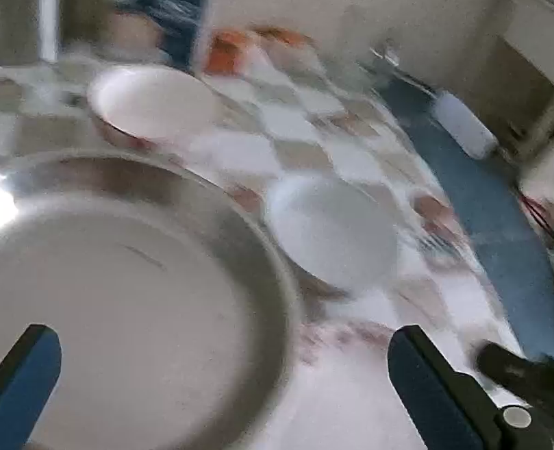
(1) Which is farther out, the point at x=267, y=293 or the point at x=514, y=272?
Solution: the point at x=514, y=272
(2) How much distance separates the camera from the point at x=470, y=207? In cm, please.
Solution: 52.3cm
(3) At what distance from the camera does the point at x=233, y=369 appear? In cm, please.
Solution: 24.9cm
(4) Q: distance between the point at x=415, y=292 and the point at x=267, y=293? In cm, please.
Solution: 17.6cm
(5) Measured from the camera, is the point at x=415, y=292 farther than the point at x=53, y=368? Reply YES or NO.
Solution: YES
(6) How long would a straight line from the point at x=514, y=272 to the point at x=470, y=207 be? In cm, please.
Solution: 10.7cm
(7) How far away does the point at x=240, y=414 sit from the point where this was shot? In cm, please.
Solution: 21.1cm
